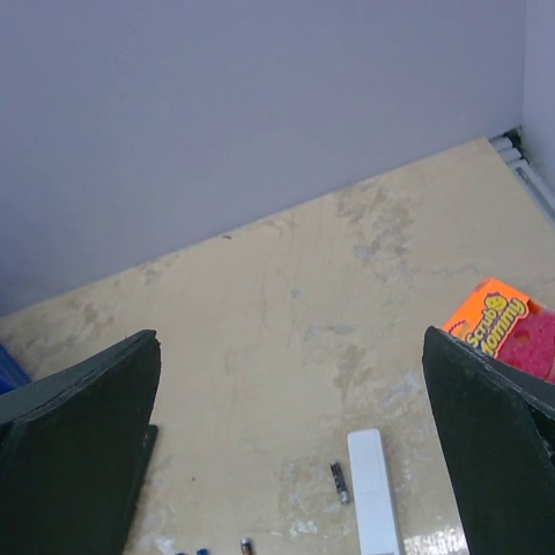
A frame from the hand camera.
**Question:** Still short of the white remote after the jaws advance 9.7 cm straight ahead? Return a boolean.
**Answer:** false

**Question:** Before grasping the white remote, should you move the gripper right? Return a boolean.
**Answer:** true

